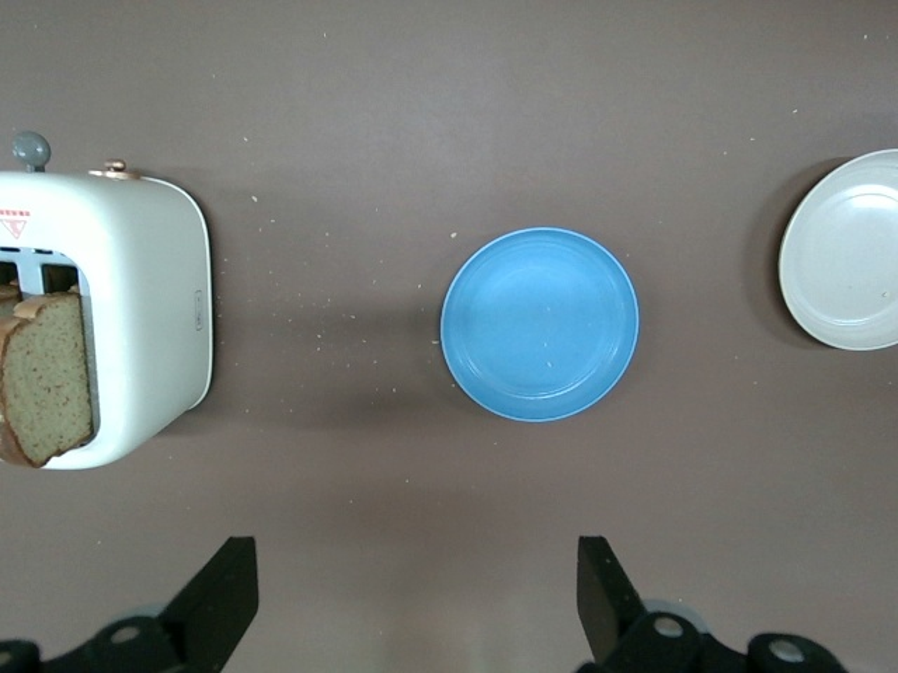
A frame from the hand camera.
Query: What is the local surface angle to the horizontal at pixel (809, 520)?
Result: about 0°
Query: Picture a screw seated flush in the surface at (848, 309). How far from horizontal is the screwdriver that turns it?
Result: about 89°
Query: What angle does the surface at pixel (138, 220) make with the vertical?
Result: about 1°
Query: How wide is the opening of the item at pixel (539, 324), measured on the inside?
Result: about 188 millimeters
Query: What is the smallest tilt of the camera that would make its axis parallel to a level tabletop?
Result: about 76°
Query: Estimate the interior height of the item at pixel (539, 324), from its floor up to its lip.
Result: about 15 millimeters
